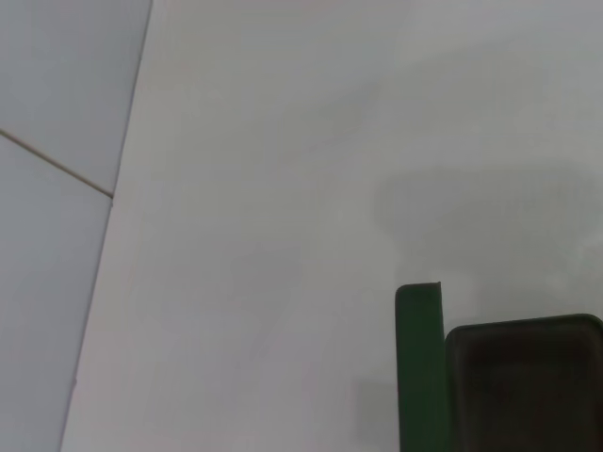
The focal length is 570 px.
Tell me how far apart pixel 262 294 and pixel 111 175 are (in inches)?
6.97

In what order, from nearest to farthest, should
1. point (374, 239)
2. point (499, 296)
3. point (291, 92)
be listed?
point (499, 296)
point (374, 239)
point (291, 92)

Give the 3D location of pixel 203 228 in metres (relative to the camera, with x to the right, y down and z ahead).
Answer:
(-0.060, 0.000, 0.377)

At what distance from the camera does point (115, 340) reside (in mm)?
376

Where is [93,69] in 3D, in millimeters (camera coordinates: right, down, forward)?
(-154, -122, 442)

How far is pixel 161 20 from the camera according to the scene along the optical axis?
507 millimetres

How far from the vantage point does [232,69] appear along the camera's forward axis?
429 millimetres

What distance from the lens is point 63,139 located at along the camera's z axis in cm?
40.4

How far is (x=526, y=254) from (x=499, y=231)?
17mm

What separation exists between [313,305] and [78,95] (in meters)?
0.247

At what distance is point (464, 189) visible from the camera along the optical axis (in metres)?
0.291

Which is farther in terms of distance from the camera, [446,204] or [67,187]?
[67,187]

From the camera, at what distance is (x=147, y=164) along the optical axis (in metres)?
0.434

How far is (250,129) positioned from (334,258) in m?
0.126

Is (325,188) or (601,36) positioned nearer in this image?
(601,36)

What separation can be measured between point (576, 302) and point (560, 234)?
32 millimetres

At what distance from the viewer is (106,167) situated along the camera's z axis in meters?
0.434

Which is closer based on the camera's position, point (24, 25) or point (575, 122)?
point (575, 122)

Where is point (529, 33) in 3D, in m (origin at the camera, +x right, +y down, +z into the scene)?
(0.125, -0.104, 0.309)

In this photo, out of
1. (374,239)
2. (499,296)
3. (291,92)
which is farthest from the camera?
(291,92)

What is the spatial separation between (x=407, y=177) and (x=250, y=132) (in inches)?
5.03

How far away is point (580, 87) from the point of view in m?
0.282

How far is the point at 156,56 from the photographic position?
0.488m
